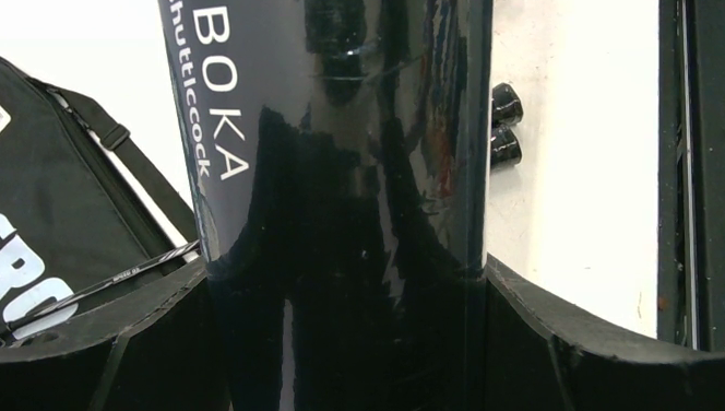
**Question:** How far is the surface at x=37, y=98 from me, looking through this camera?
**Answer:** around 42 cm

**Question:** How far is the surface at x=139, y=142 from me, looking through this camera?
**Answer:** around 40 cm

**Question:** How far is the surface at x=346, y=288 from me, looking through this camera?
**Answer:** around 9 cm

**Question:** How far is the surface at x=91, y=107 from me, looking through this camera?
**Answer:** around 42 cm

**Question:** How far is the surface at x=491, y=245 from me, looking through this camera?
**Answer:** around 32 cm

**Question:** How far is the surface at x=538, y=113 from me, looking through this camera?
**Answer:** around 35 cm

